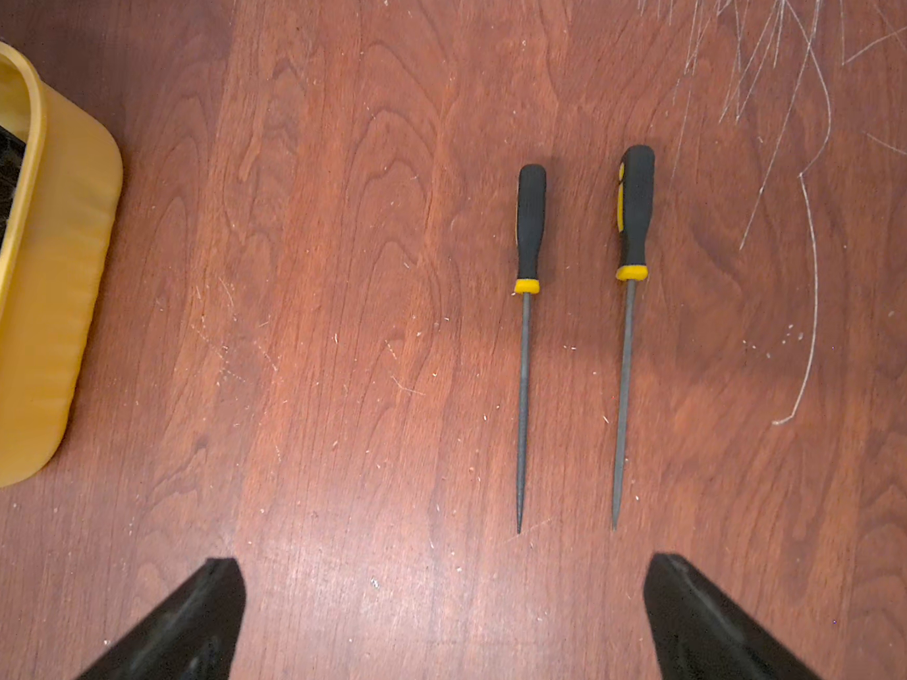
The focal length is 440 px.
Question: Would moving the gripper 0.08 m in its pointing direction leave it still before the yellow storage box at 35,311?
(A) No (B) Yes
Answer: B

Question: Left or right of the gripper: the black-and-yellow-handled file at 531,193?
(A) right (B) left
Answer: A

Question: 0.3 m forward along the gripper axis — would that still leave it short of the black-and-yellow-handled file at 531,193?
(A) Yes (B) No
Answer: B

Question: Left/right offset of the yellow storage box with respect to the end effector?
(A) 0.23 m to the right (B) 0.23 m to the left
Answer: B

Question: In the end effector frame, what up/down move lines me up with the black-and-yellow-handled file at 531,193?
(A) 0.05 m up (B) 0.05 m down
Answer: A

